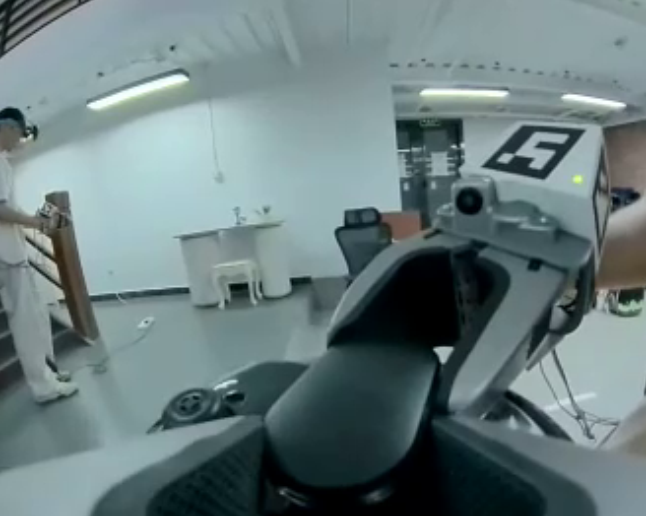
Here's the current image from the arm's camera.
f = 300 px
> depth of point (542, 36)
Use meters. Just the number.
2.323
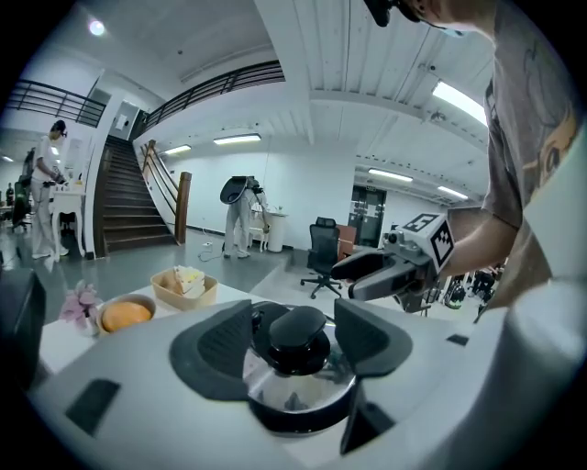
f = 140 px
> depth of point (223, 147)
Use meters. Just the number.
3.179
